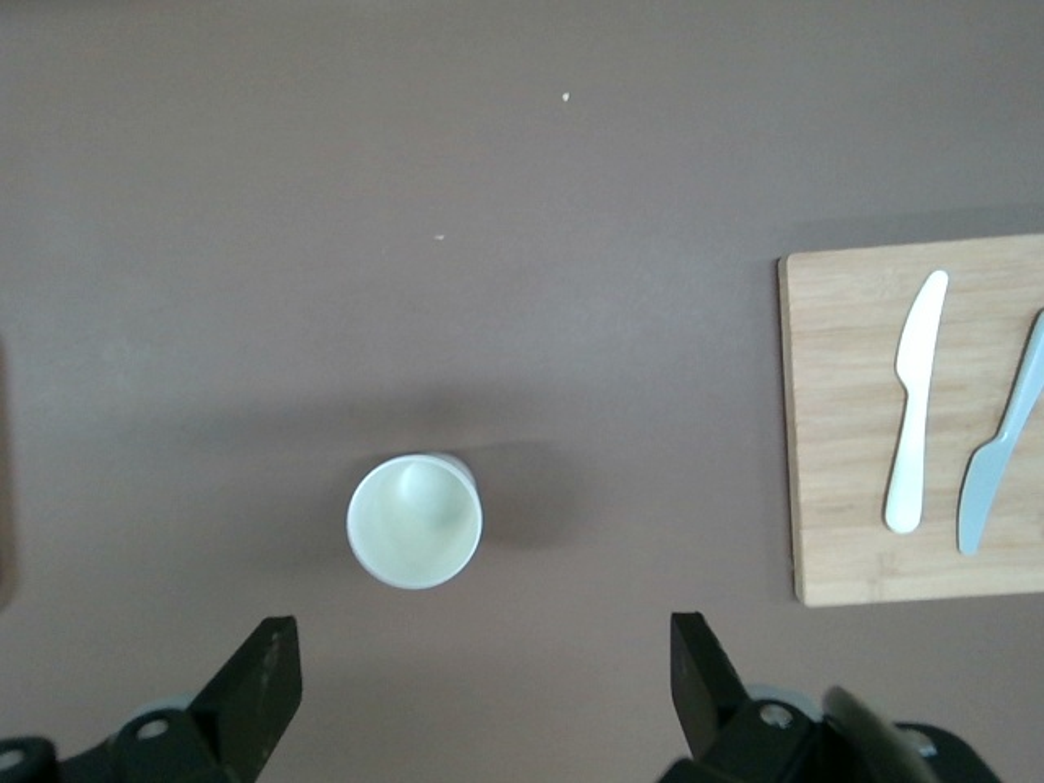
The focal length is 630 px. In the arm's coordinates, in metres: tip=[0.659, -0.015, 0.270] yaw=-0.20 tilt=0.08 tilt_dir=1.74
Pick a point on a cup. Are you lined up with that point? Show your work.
Cup: pixel (415, 509)
Spot straight below the gripper: (518, 465)
Error right in the picture ≈ -0.072 m
Error up in the picture ≈ -0.031 m
Picture right, in the arm's axes = (cos(yaw), sin(yaw)) = (cos(-0.20), sin(-0.20)) = (0.980, -0.199)
Picture up, in the arm's axes = (-sin(yaw), cos(yaw)) = (0.199, 0.980)
Move = error right × picture right + error up × picture up = -0.072 × (0.980, -0.199) + (-0.031) × (0.199, 0.980) = (-0.077, -0.016) m
New position = tip + move = (0.659, -0.015) + (-0.077, -0.016) = (0.582, -0.031) m
Length of the move = √((-0.077)² + (-0.016)²) = 0.079 m
Lined up (within 0.02 m)? 0.079 ≥ 0.02, so no
